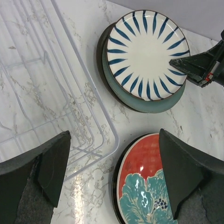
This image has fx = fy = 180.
The grey-teal plate near column 151, row 106 closer than 4 in to the fingertips?
(a) No
(b) Yes
(a)
How far in front of the end effector tip, along its axis, is the dish rack near column 20, row 94?
(a) 5.8 in
(b) 1.3 in
(c) 2.7 in
(d) 12.3 in
(a)
Should the hand be moved left or right to match up with the white striped plate near column 145, row 53?
(a) left
(b) right
(b)
Relative to the TCP, is the dish rack near column 20, row 94 off to the right?
(a) No
(b) Yes
(a)
How much reach is still needed along the approach axis to get level with the white striped plate near column 145, row 53?
(a) 17.7 in
(b) 11.4 in
(b)
